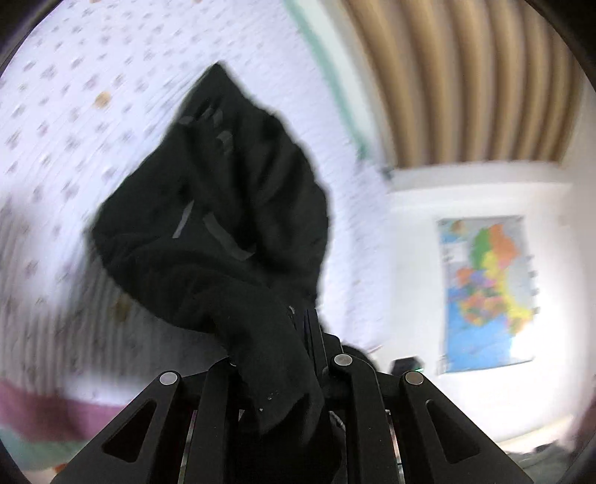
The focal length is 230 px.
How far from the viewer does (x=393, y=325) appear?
1076 mm

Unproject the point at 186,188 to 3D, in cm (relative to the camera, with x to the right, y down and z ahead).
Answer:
(-12.4, -7.3, 23.7)

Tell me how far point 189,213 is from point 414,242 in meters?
1.224

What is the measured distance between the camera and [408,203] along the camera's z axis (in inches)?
47.68

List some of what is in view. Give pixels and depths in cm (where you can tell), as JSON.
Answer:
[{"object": "map poster", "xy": [488, 290], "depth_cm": 90.3}, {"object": "large black jacket", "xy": [231, 208]}]

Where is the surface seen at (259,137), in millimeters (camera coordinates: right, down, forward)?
(-54, -181, 329)

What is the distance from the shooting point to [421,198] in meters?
1.169

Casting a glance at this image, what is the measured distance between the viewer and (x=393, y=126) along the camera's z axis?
938 mm

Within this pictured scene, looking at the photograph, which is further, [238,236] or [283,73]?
[283,73]

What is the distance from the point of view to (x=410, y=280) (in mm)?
1121

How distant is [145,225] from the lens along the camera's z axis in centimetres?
20.0

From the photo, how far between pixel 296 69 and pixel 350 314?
35.40 inches

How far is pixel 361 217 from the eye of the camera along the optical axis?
3.238 ft

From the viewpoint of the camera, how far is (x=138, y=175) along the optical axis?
0.194 meters

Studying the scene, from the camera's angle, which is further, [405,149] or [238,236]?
[405,149]

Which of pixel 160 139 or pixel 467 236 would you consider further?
pixel 467 236

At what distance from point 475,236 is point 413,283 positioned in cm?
49.1

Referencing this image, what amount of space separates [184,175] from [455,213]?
55.22 inches
